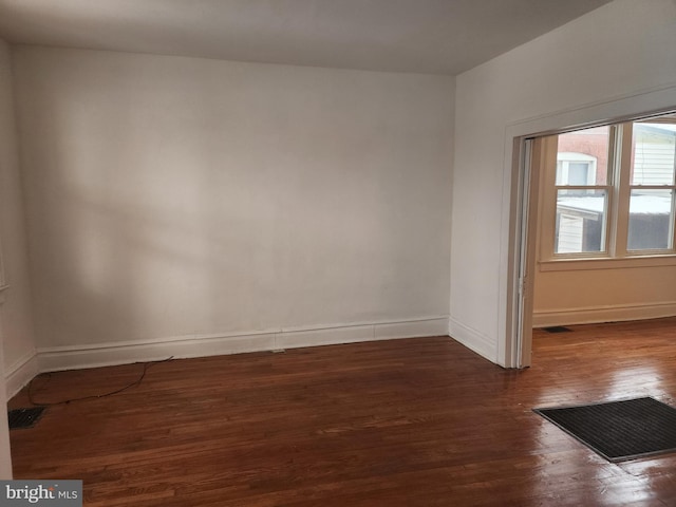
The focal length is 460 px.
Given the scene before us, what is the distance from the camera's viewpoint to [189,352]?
4.23 meters

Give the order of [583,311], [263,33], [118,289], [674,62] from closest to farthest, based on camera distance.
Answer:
[674,62], [263,33], [118,289], [583,311]

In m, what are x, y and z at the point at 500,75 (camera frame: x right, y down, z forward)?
(1.38, -1.52, 3.90)

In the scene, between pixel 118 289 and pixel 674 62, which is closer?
pixel 674 62

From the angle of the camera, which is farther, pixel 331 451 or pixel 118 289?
pixel 118 289

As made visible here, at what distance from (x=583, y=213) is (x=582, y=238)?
0.29 m

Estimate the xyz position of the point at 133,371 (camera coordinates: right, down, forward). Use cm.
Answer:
(-175, 101, 391)

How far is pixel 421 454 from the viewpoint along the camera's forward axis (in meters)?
2.64

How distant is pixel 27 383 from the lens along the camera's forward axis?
11.9 feet

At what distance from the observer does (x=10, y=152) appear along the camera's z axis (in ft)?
11.7

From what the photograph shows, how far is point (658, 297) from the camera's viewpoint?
557 centimetres

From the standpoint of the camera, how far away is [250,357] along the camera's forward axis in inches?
167

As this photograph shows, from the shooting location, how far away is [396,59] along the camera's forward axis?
4.03 meters

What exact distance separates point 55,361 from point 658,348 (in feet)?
18.3

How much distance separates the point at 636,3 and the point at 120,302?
170 inches

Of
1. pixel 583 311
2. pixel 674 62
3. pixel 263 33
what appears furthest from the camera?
pixel 583 311

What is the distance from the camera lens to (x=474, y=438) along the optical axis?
2.81 metres

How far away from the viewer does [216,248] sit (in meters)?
4.20

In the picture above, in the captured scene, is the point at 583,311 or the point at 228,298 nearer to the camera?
the point at 228,298

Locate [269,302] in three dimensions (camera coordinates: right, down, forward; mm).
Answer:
(-654, 472, 4395)

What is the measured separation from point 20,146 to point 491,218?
3999 millimetres

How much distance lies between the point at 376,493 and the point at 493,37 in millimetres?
3193

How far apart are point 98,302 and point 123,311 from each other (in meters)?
0.21
